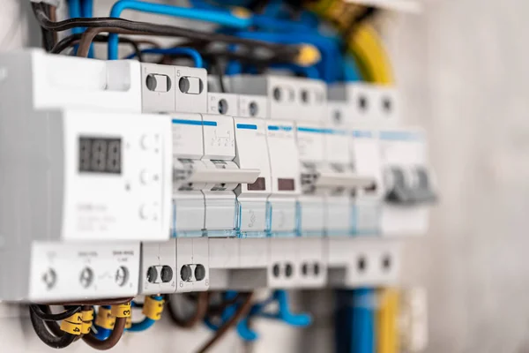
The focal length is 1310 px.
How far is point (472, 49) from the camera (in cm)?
71.1
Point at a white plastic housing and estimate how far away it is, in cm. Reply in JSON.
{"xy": [252, 161], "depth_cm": 52.4}
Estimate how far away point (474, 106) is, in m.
0.71
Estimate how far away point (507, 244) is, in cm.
69.8
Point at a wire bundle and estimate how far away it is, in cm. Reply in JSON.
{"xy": [78, 324], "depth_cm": 51.2}
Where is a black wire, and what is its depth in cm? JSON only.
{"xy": [96, 39], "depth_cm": 52.4}
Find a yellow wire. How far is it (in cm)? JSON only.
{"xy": [370, 56], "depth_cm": 65.1}
